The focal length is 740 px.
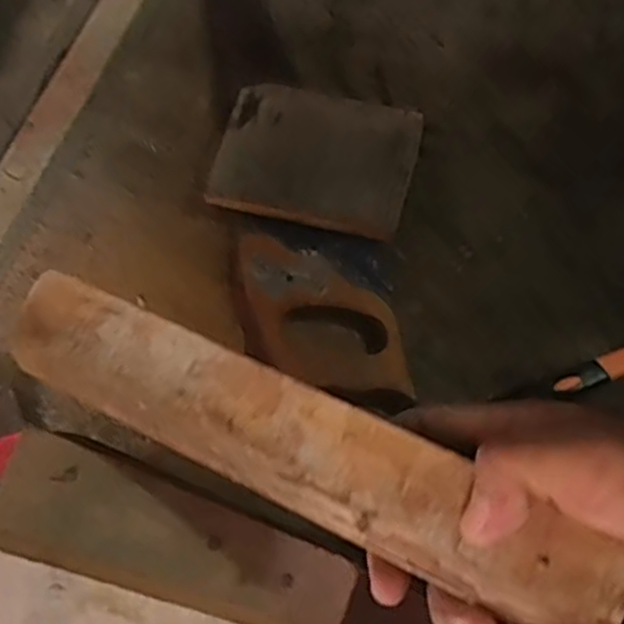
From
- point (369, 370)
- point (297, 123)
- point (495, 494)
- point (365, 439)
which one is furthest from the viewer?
point (297, 123)

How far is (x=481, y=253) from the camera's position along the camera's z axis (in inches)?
26.40

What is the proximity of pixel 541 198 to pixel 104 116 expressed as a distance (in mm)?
426

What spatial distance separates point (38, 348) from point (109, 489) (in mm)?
79

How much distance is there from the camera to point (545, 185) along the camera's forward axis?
2.205 ft

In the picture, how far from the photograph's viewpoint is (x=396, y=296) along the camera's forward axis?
654 millimetres

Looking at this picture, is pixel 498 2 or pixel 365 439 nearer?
pixel 365 439

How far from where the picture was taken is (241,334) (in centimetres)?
66.0

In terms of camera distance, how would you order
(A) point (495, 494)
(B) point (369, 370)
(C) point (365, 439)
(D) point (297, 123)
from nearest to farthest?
(A) point (495, 494) < (C) point (365, 439) < (B) point (369, 370) < (D) point (297, 123)

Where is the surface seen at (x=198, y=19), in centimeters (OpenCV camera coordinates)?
(-11.8, -30.4, 76.7)

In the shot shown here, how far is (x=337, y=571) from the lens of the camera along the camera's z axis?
1.159ft

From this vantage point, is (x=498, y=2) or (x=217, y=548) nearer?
(x=217, y=548)

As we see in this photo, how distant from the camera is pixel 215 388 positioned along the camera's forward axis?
0.323 metres

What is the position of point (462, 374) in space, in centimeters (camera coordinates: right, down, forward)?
(13.1, 5.4, 63.9)

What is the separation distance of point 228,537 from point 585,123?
0.493m

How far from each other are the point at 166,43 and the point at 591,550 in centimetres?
66.0

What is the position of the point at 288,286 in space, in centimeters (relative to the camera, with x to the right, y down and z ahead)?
(-2.0, -2.3, 64.6)

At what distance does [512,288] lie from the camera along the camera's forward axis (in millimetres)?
661

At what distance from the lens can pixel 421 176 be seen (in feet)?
2.228

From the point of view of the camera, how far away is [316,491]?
305 mm

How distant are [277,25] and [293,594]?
1.912 feet

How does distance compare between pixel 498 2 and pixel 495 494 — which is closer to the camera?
pixel 495 494

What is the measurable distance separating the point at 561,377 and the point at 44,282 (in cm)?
43.6
